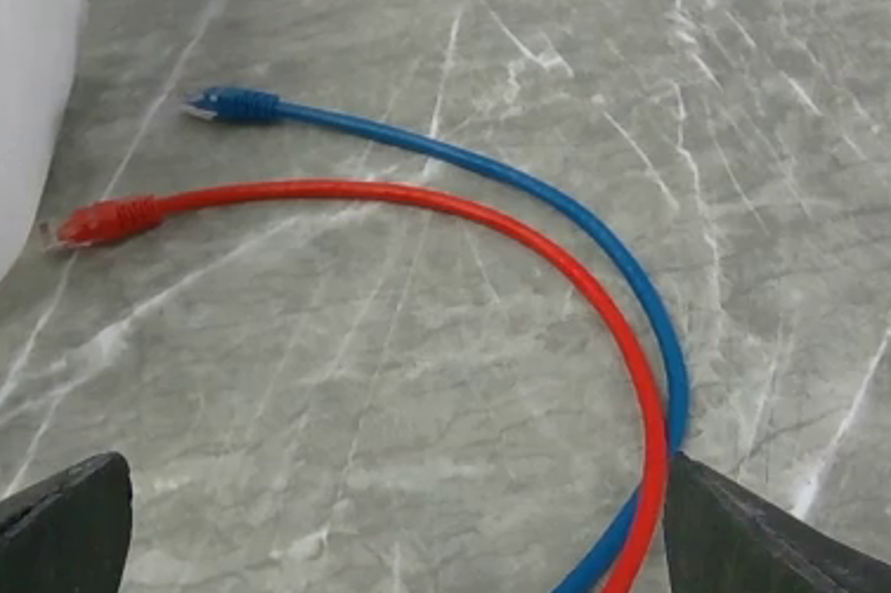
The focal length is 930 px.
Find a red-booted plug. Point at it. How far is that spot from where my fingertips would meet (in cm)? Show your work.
Where the fingertips would meet: pixel (390, 481), depth ~ 14.9 cm
Red-booted plug: pixel (100, 223), depth ~ 32.8 cm
Forward = object depth - fingertip depth = 32.8 - 14.9 = 17.9 cm
Right of the fingertips ~ -10.9 cm
Down from the fingertips ~ -6.9 cm
Total distance = sqrt(forward**2 + right**2 + down**2) = sqrt(17.9**2 + (-10.9)**2 + (-6.9)**2) = 22.1 cm
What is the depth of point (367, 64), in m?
0.385
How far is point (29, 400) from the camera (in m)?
0.298
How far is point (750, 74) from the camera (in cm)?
36.7
